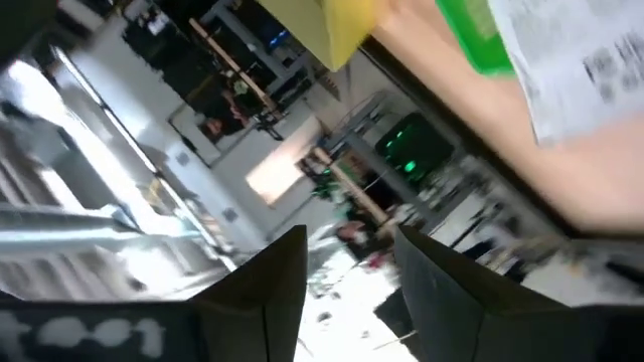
move needed by the fingertips to reach the white printed packet at pixel [579, 55], gripper frame
Measure in centimetres. Use signs: + is right and up and forward.
9.1, 6.0, 4.2
